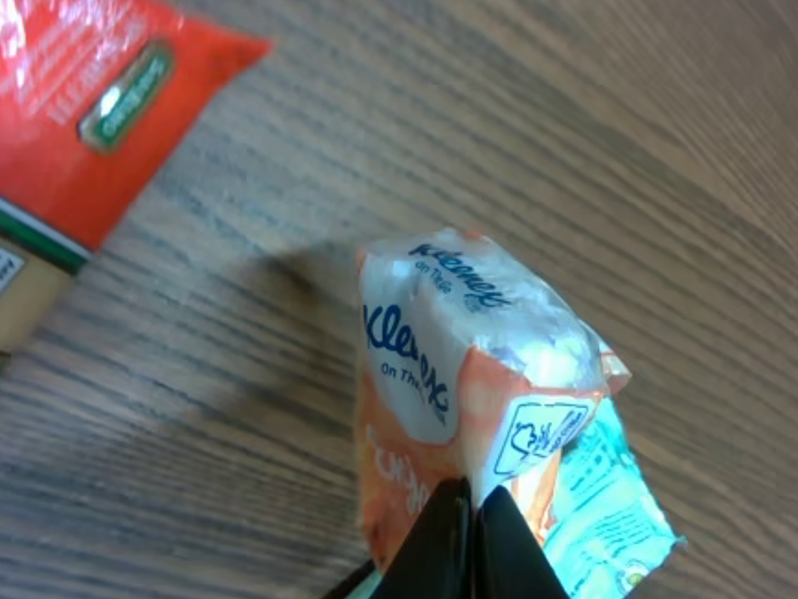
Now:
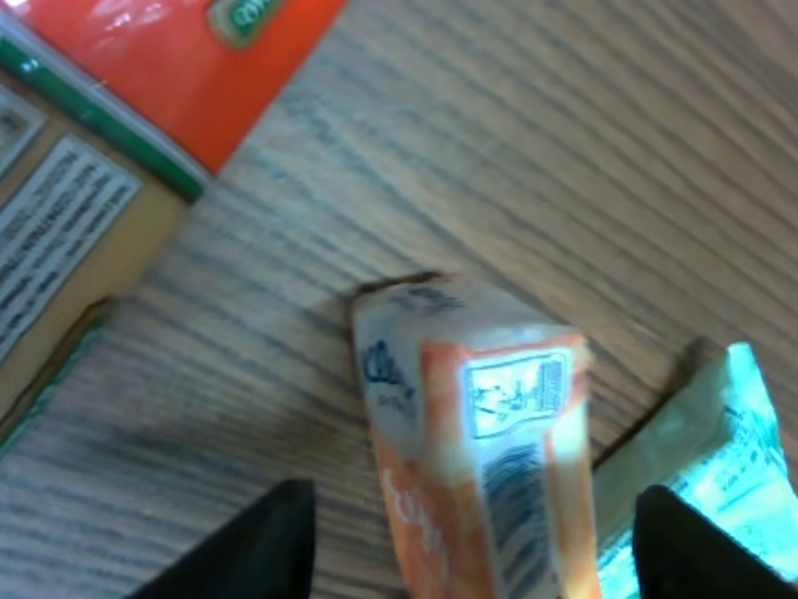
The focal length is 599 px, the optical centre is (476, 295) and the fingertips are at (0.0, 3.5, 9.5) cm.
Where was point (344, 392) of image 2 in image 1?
[226, 424]
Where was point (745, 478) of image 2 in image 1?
[592, 479]
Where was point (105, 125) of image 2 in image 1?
out of view
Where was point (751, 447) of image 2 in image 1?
[595, 452]
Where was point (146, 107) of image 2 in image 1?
[27, 203]
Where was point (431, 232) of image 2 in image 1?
[298, 286]
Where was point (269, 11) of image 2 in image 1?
[127, 125]
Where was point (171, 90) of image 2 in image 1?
[48, 189]
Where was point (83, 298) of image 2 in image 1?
out of view
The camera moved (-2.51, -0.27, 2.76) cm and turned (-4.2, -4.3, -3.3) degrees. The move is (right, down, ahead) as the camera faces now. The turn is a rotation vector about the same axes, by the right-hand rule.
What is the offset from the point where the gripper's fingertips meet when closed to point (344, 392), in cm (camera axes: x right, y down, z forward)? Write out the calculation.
Match in image 1: (226, 424)
Lens distortion: small
Corrected for the turn = (226, 424) rotated by (4.2, 4.3, 3.3) degrees = (274, 363)
Disparity in x = 274 - 344 = -70 px
Pixels from centre = 274 - 476 = -202 px
Depth = (focal length * move right - pixels from centre * move ahead) / disparity = (599 * (-2.51) - (-202) * 2.76) / (-70) = (-1503.49 - (-557.52)) / (-70) = -945.97 / (-70) = 13.5 cm
Right of the camera = (x - centre x) * depth / focal length = (344 - 476) * 13.5 / 599 = -3.0 cm
Down from the camera = (y - centre y) * depth / focal length = (392 - 295) * 13.5 / 599 = 2.2 cm
Offset = (right, down, depth) - fingertips = (-3.0, 2.2, 13.5) - (0.0, 3.5, 9.5) = (-3.0, -1.3, 4.0) cm
Between the fingers? no
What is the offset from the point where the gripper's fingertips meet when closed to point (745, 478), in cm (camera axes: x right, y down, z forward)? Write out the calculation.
Match in image 1: (592, 479)
Lens distortion: small
Corrected for the turn = (592, 479) rotated by (4.2, 4.3, 3.3) degrees = (627, 442)
Disparity in x = 627 - 745 = -118 px
Pixels from centre = 627 - 476 = 151 px
Depth = (focal length * move right - pixels from centre * move ahead) / disparity = (599 * (-2.51) - 151 * 2.76) / (-118) = (-1503.49 - 416.76) / (-118) = -1920.25 / (-118) = 16.3 cm
Right of the camera = (x - centre x) * depth / focal length = (745 - 476) * 16.3 / 599 = 7.3 cm
Down from the camera = (y - centre y) * depth / focal length = (478 - 295) * 16.3 / 599 = 5.0 cm
Offset = (right, down, depth) - fingertips = (7.3, 5.0, 16.3) - (0.0, 3.5, 9.5) = (7.3, 1.5, 6.8) cm
Between the fingers? no
